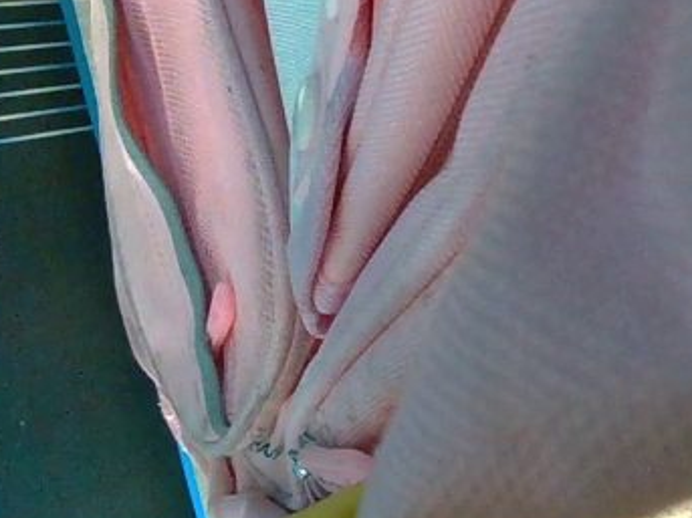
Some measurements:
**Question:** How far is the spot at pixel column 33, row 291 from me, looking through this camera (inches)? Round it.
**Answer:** 26

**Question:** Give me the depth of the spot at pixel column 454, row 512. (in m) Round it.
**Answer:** 0.06

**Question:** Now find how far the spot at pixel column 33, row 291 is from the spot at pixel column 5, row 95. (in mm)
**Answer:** 161

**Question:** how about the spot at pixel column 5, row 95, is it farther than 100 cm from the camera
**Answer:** no

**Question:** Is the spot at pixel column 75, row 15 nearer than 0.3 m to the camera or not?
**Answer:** no

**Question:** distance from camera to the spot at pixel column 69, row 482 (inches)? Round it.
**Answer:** 27

